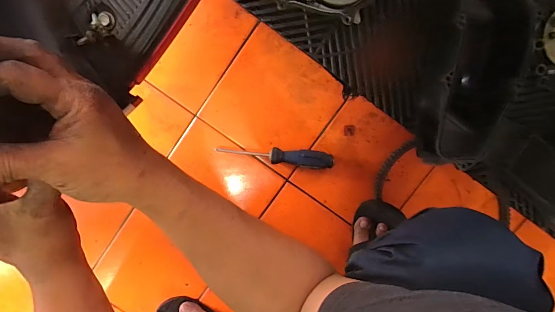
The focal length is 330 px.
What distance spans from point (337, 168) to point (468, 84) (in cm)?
25.6

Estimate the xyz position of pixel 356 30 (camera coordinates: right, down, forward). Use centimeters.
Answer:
(13.9, -21.9, 57.9)

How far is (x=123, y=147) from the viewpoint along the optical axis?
22.9cm

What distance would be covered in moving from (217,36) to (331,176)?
0.320 metres

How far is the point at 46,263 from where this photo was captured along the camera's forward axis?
10.84 inches

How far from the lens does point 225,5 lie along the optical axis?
0.563m

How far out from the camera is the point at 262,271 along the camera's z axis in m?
0.295

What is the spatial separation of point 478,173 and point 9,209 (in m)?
0.697

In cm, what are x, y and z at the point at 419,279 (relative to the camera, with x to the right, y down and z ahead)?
(11.7, 10.2, 27.3)

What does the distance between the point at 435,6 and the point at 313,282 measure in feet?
1.573

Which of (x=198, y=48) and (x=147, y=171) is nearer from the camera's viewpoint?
(x=147, y=171)

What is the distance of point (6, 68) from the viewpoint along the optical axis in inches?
7.70

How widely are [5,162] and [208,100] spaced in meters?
0.411

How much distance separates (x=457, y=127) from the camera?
0.485 m

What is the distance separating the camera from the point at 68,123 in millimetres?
213

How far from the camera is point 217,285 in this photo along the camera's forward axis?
0.309m

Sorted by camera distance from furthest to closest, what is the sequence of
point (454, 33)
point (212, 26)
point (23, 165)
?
1. point (212, 26)
2. point (454, 33)
3. point (23, 165)

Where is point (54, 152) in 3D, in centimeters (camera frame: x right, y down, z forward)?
(-14.1, -0.2, 20.9)

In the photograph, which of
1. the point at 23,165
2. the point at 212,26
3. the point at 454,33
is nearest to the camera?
the point at 23,165

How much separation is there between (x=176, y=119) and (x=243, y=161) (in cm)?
14.2

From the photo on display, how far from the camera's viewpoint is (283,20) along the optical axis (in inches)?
22.64

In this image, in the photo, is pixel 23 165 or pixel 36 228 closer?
pixel 23 165
